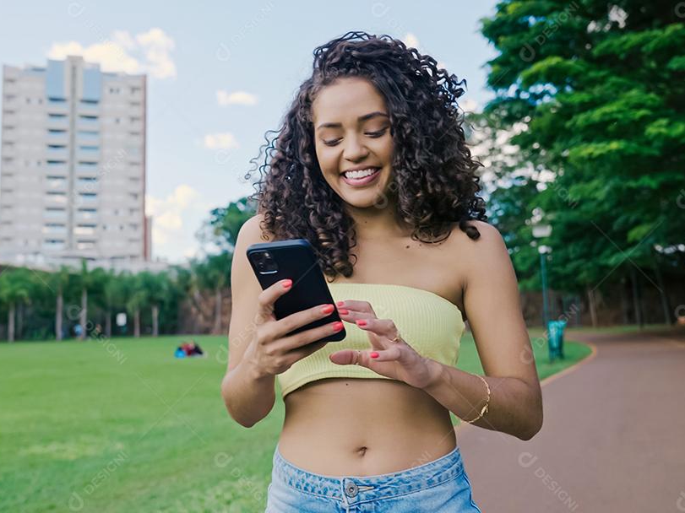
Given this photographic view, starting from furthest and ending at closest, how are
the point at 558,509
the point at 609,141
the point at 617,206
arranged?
the point at 617,206
the point at 609,141
the point at 558,509

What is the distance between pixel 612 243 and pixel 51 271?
43342mm

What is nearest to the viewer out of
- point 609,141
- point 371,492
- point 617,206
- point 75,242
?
point 371,492

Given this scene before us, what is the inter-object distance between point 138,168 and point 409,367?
264 ft

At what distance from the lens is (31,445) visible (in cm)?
826

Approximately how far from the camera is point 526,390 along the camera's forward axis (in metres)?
1.51

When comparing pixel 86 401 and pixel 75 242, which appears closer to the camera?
pixel 86 401

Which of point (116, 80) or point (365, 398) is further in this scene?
point (116, 80)

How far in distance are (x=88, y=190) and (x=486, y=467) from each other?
7641cm

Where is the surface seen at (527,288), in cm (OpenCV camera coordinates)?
(760, 130, 2907)

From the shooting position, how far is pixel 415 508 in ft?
4.69

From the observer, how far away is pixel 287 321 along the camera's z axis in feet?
4.24

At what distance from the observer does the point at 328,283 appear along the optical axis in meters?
1.59

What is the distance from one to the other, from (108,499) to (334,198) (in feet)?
15.8

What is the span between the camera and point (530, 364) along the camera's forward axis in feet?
5.12

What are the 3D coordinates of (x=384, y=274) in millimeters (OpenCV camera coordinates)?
(96, 42, 1608)

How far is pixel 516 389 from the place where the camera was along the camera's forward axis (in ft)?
4.90

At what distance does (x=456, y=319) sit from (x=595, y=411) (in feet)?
26.4

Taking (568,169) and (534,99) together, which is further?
(568,169)

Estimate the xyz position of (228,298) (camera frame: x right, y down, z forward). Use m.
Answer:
(-8.71, 3.19, 53.27)

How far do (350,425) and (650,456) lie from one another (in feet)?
19.2

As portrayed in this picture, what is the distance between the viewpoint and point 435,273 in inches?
62.3

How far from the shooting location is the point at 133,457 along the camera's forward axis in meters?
7.25
